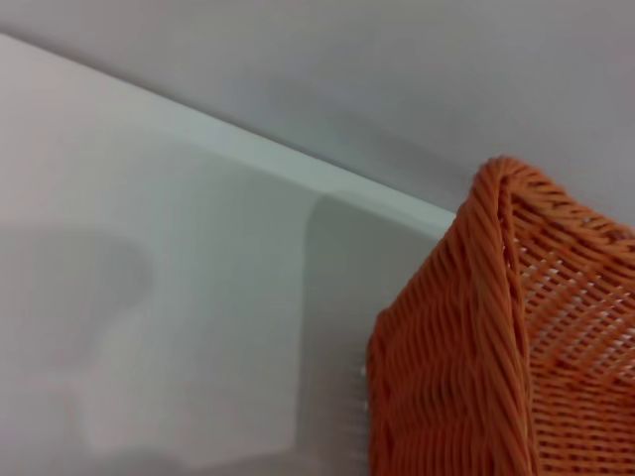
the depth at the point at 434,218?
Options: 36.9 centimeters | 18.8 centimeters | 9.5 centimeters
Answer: 36.9 centimeters
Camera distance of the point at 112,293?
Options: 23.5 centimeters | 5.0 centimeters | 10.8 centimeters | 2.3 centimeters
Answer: 23.5 centimeters
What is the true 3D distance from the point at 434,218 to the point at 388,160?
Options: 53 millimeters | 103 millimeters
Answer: 53 millimeters
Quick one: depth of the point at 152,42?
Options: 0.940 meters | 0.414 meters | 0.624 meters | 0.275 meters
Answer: 0.275 meters
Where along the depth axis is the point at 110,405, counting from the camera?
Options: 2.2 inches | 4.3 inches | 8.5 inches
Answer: 8.5 inches
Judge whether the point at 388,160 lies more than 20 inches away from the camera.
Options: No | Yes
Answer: No
